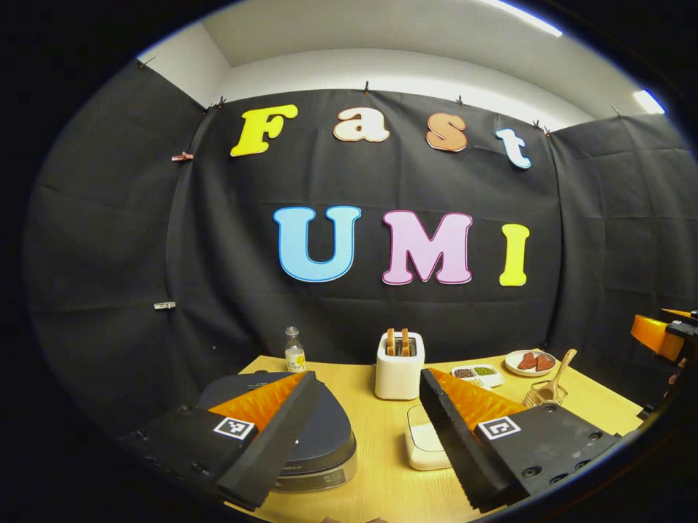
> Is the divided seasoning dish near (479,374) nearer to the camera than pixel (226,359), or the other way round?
the divided seasoning dish near (479,374)
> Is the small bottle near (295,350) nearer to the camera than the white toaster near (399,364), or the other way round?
the white toaster
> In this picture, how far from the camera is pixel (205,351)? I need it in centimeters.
80.0 centimeters
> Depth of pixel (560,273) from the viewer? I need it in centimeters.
78.2 centimeters
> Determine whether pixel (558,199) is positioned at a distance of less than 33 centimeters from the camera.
no
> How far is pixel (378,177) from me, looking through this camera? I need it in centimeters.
82.9 centimeters
